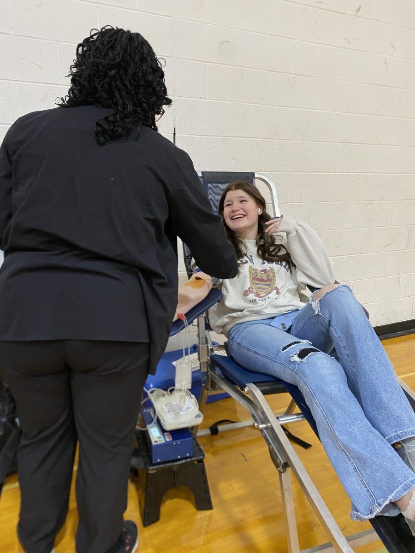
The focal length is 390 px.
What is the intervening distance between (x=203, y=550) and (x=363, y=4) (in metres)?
2.84

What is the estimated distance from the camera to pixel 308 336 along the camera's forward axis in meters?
1.34

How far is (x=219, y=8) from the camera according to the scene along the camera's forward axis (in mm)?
1919

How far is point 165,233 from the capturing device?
0.97 m

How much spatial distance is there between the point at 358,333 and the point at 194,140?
1.34m

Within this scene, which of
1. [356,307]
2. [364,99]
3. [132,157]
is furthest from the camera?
[364,99]

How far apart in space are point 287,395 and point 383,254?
1.29 metres

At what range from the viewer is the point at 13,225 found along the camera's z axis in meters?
0.79

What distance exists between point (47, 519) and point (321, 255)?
4.08 feet

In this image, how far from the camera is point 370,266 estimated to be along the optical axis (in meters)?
2.64

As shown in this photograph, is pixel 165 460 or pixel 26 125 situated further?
pixel 165 460

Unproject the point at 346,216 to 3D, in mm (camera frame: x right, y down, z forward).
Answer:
(897, -389, 2496)

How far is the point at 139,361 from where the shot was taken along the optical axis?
895 mm

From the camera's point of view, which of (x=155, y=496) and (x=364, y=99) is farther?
(x=364, y=99)

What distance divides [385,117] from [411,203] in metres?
0.63

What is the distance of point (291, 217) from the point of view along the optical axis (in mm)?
2326

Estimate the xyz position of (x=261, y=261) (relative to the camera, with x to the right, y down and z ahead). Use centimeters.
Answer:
(23, -6, 163)

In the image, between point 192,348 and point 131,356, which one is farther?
point 192,348

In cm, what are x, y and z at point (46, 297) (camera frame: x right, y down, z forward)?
(-33, 4, 78)

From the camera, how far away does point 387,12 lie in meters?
2.36

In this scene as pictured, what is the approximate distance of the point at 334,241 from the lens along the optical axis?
248cm

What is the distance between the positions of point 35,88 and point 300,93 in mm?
1409

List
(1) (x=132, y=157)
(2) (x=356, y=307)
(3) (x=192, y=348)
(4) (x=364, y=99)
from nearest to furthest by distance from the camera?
(1) (x=132, y=157)
(2) (x=356, y=307)
(3) (x=192, y=348)
(4) (x=364, y=99)
